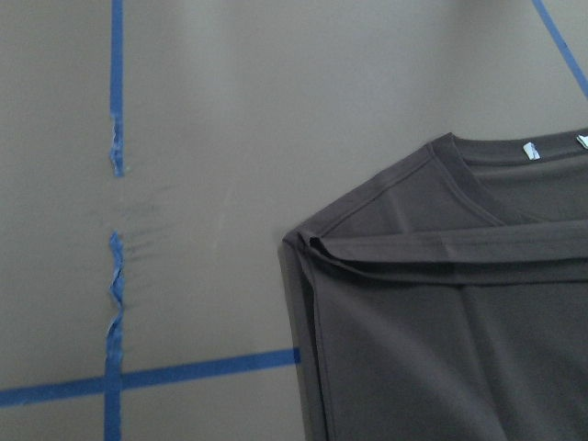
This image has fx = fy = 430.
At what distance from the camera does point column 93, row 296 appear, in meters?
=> 0.264 m.
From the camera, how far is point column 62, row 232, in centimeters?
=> 27.8 cm.
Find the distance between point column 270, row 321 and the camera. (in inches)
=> 10.5 in.
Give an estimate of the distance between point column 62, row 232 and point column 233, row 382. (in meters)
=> 0.148 m.
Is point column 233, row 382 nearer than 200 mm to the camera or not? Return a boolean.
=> False
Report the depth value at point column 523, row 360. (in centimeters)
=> 27.1 cm.
